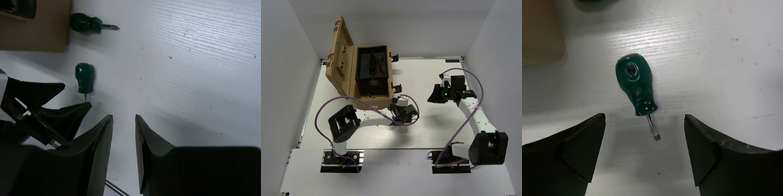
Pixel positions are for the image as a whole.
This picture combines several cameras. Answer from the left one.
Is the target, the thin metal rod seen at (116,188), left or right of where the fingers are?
Left.
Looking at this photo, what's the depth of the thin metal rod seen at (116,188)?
~35.8 centimetres.
